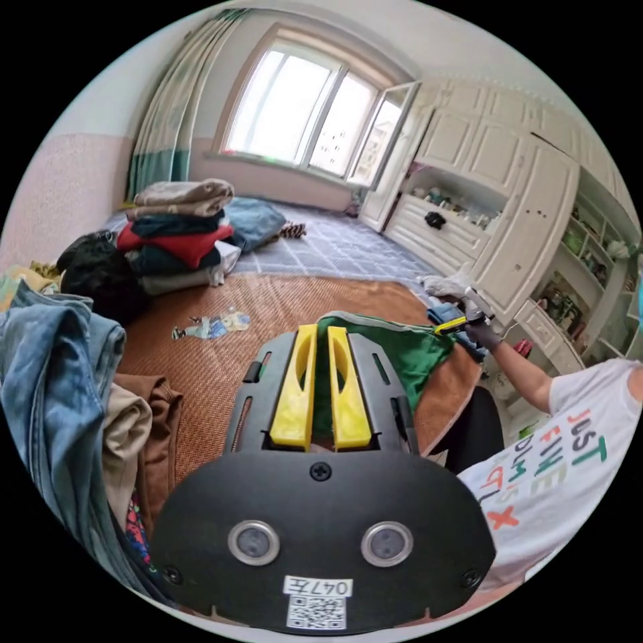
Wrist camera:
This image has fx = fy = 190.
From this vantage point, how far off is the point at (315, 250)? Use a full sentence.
Relative to the camera, the point at (315, 250) sits at a depth of 161.5 cm.

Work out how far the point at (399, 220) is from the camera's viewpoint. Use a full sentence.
From where the picture was taken, the point at (399, 220) is about 280.9 cm away.

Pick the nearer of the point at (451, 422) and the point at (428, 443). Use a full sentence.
Between the point at (451, 422) and the point at (428, 443), the one more in the foreground is the point at (428, 443).

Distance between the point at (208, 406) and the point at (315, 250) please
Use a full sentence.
The distance of the point at (208, 406) from the point at (315, 250) is about 151.1 cm.

